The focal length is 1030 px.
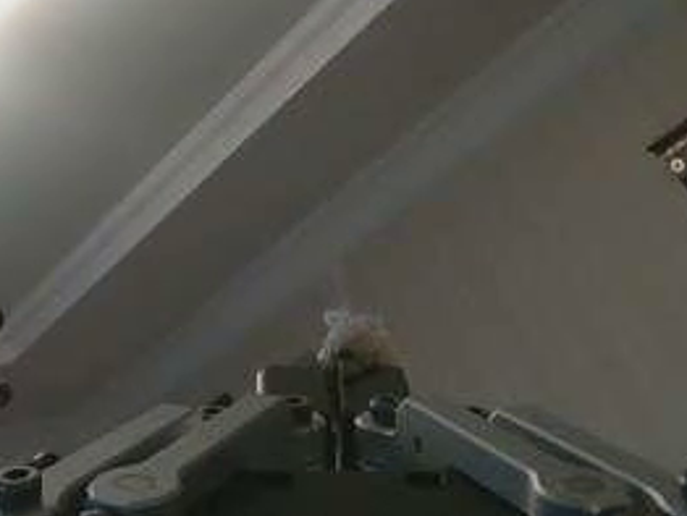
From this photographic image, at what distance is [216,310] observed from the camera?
4874 mm

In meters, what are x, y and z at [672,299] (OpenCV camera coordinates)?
(1.127, 0.137, 3.635)

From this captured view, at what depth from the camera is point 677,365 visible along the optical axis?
3647mm

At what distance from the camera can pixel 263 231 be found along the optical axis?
14.155 ft

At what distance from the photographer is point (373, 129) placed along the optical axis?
3872 millimetres

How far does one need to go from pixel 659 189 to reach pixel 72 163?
2.007 m

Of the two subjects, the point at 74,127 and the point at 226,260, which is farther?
the point at 226,260

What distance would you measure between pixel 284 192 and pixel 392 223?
517 mm

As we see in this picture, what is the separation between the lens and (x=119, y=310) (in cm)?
436.9

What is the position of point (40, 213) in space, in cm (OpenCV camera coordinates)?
(-106.1, -15.6, 354.5)

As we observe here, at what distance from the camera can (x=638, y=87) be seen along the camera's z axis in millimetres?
3623

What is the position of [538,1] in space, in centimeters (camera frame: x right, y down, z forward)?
(67.9, -89.4, 353.7)

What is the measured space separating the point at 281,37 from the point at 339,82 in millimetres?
270

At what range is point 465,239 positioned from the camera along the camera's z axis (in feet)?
13.453

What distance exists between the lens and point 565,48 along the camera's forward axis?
374.8 centimetres

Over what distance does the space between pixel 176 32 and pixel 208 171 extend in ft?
2.359

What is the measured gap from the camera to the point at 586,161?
12.376 feet

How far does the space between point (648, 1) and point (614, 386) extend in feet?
4.497

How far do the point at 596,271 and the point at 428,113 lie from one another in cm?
85.7
